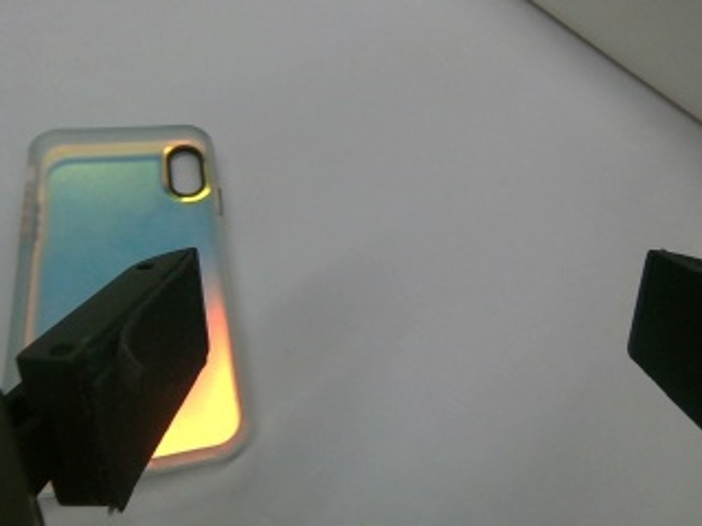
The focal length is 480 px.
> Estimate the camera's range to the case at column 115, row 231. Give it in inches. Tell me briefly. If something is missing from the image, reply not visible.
Looking through the camera, the case at column 115, row 231 is about 7.9 inches away.
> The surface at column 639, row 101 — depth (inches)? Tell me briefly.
The estimated depth of the surface at column 639, row 101 from the camera is 13.1 inches.
